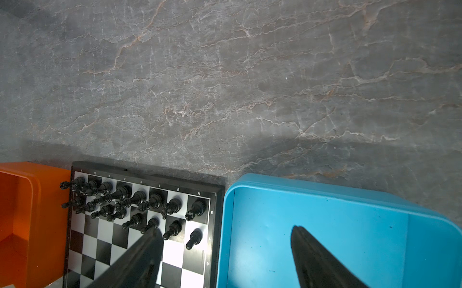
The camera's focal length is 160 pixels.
Where is the board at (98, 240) left-right relative to the gripper fingers, and how far? Reply in plain English.
Roughly 20.5 centimeters left for the board.
is the shallow blue plastic tray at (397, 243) more right than the gripper fingers
Yes.
How far ahead of your fingertips is the board, counting only the way the gripper faces? Reply in plain English.
Something like 10.9 centimeters.
How far left/right must the TCP travel to sit in line with the black pawn at (196, 235)? Reply in plain English.
Around 3.6 centimeters left.
How far is the black pawn at (196, 235) beyond where the jaws currently end, along the gripper axis? Reply in plain English.
7.5 centimeters along the approach axis.
The shallow blue plastic tray: how far in front of the fingers, along the direction the hand points? Reply in plain English.
4.2 centimeters along the approach axis.
